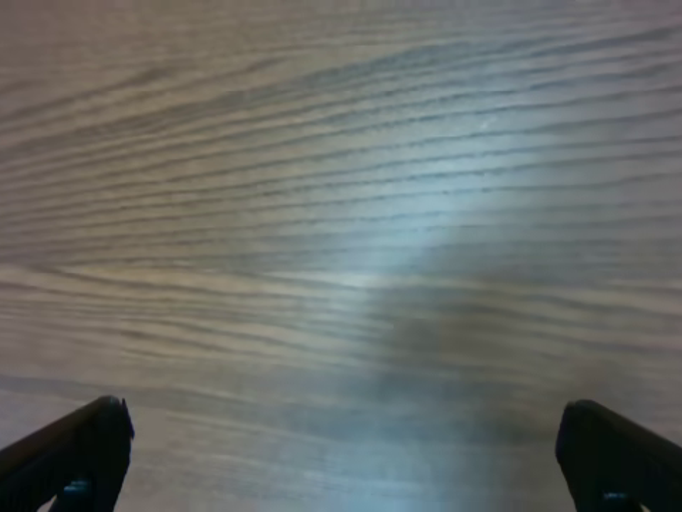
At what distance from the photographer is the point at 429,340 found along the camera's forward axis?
240mm

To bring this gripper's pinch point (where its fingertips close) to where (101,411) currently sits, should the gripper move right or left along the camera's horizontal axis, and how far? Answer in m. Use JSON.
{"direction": "left", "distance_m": 0.045}

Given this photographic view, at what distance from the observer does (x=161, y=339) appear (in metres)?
0.276

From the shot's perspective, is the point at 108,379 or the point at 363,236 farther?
the point at 108,379

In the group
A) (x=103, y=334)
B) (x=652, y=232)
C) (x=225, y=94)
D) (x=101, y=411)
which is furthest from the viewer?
(x=103, y=334)

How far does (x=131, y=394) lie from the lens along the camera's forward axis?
282 millimetres

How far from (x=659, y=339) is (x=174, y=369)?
259 millimetres

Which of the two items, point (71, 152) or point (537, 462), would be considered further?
point (71, 152)

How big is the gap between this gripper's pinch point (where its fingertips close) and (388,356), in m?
0.154

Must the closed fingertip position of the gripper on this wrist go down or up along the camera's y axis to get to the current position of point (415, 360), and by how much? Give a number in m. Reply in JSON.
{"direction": "down", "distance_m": 0.020}

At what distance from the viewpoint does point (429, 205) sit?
0.238 metres

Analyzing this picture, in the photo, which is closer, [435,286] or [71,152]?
[435,286]

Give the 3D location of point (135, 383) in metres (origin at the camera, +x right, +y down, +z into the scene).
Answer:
(-0.125, 0.078, 0.281)

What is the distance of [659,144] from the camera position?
0.213m

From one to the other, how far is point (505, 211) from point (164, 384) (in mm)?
218

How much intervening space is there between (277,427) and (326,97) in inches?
7.29

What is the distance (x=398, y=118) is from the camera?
0.789ft

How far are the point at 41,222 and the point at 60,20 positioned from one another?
0.417 ft

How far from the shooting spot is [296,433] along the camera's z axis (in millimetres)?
258

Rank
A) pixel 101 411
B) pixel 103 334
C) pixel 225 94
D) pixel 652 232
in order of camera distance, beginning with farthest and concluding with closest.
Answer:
pixel 103 334 > pixel 225 94 > pixel 652 232 > pixel 101 411

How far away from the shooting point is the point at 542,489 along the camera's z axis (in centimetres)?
23.0

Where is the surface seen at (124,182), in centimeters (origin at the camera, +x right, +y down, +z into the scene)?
(-13.1, -4.4, 27.9)

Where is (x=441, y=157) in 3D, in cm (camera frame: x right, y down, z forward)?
(5.1, -5.1, 23.6)

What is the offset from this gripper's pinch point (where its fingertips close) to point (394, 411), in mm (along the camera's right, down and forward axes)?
(28, 48, 151)

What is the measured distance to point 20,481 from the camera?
2.53 inches

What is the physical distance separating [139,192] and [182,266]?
52 millimetres

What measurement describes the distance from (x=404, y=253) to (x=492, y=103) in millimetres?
88
